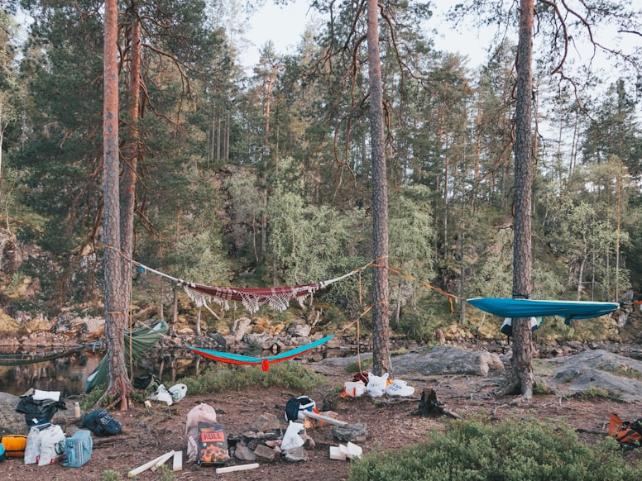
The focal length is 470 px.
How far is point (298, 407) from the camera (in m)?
5.141
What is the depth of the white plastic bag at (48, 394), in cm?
516.0
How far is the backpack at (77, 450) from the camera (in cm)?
414.1
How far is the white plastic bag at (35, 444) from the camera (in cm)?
418.8
